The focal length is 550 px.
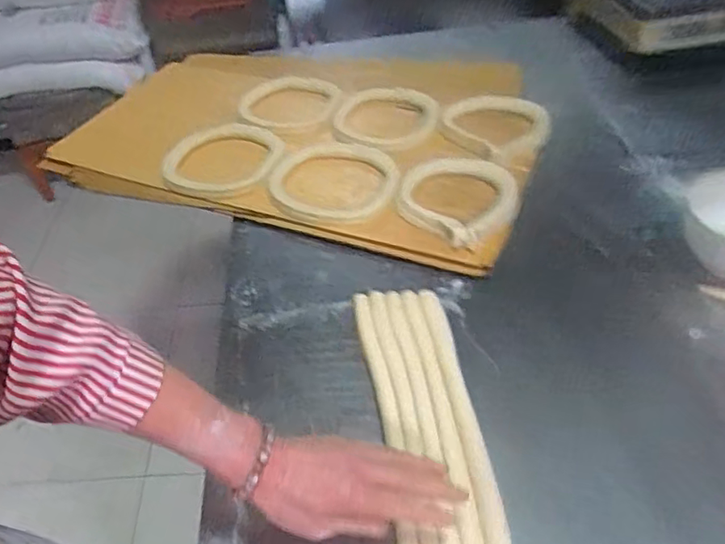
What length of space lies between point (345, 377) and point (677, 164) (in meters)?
0.631

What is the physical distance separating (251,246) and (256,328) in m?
0.176

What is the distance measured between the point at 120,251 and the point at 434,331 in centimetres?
51.0

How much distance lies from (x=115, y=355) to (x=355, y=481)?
0.198m

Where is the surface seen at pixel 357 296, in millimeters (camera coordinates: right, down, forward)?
(-10, 30, 678)

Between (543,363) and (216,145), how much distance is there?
644 mm

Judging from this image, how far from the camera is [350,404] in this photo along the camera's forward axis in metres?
0.588

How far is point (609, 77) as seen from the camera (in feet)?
3.803

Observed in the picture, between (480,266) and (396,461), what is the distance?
1.113 ft

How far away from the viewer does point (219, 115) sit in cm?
108.8

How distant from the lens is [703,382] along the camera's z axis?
23.92 inches

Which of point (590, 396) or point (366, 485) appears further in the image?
point (590, 396)

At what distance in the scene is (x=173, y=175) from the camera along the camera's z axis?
34.60 inches

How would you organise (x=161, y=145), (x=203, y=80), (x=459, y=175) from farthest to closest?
(x=203, y=80), (x=161, y=145), (x=459, y=175)

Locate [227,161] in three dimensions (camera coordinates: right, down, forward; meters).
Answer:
(-0.239, -0.193, 0.955)

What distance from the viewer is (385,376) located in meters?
0.614

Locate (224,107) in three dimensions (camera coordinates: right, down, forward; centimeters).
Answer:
(-28.6, -33.5, 111.7)

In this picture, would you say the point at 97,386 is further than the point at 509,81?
No

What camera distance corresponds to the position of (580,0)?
1048 mm

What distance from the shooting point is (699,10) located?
3.413ft

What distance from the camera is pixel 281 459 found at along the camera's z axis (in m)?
0.403

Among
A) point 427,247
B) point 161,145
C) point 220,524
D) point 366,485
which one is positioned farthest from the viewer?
point 161,145

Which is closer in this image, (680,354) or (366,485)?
(366,485)
